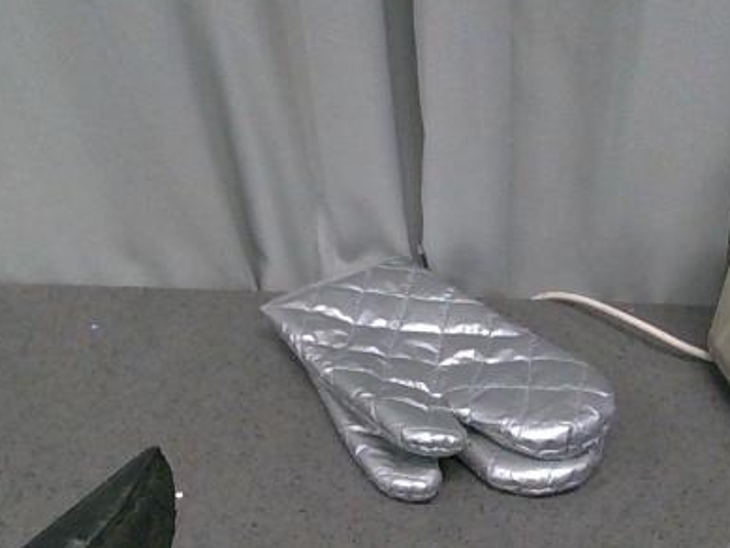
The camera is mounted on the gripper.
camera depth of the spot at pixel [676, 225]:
63.0 centimetres.
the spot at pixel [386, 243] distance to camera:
66.3 centimetres.
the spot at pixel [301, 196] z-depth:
66.7 centimetres.
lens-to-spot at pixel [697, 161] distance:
59.9 centimetres.
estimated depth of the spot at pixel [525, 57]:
58.4 centimetres.
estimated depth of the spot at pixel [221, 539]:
43.9 centimetres.
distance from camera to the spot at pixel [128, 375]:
58.1 centimetres.
